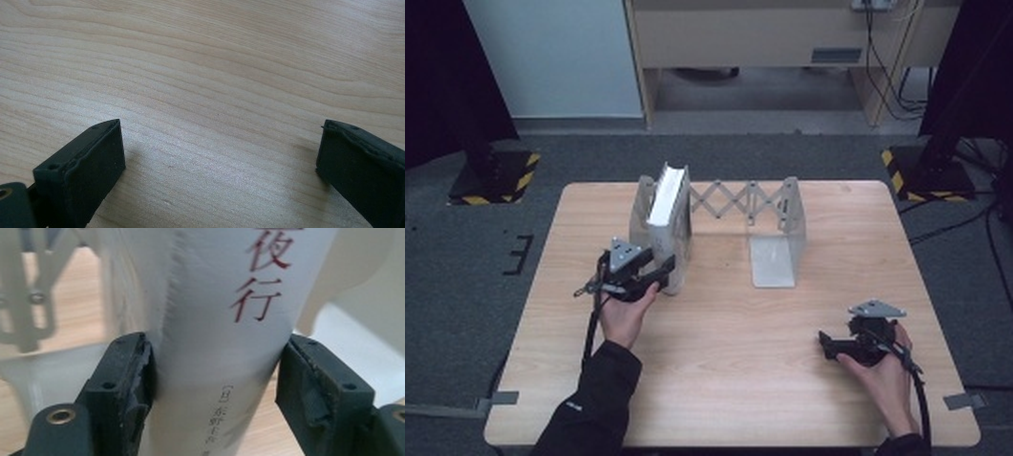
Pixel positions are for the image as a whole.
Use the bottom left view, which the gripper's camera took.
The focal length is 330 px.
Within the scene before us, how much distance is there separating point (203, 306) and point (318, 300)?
0.212 metres

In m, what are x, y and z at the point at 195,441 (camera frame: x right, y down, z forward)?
(-0.002, 0.031, 0.103)

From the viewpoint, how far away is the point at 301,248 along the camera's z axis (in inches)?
2.81

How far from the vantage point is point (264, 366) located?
9.3 centimetres

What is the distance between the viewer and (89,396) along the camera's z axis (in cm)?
7.1

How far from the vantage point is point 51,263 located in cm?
20.9

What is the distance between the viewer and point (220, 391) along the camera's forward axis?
0.091m

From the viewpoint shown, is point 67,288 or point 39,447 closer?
point 39,447

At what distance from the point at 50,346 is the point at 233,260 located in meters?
0.225

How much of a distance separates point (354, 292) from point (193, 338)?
12.11 inches

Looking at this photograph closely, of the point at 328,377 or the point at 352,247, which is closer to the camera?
the point at 328,377

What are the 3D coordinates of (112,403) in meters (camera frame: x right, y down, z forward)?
(-0.019, 0.013, 0.070)

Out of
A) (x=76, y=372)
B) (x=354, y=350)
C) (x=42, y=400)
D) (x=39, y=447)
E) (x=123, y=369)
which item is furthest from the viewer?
(x=354, y=350)

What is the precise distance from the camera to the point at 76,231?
0.203m

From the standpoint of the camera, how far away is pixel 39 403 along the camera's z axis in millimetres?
213

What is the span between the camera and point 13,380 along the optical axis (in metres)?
0.222

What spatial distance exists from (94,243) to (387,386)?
0.256 meters
